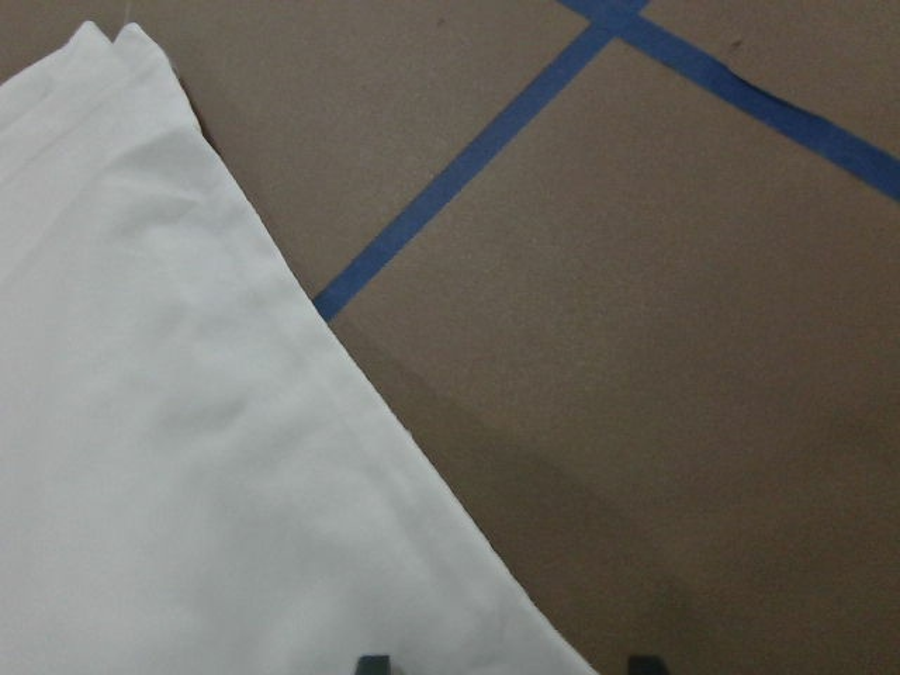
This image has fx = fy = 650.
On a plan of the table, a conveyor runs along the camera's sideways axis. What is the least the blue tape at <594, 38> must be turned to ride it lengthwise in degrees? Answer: approx. 42 degrees
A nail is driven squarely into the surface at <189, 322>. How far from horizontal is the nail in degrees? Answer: approx. 82 degrees
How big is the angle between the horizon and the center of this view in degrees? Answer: approx. 64 degrees
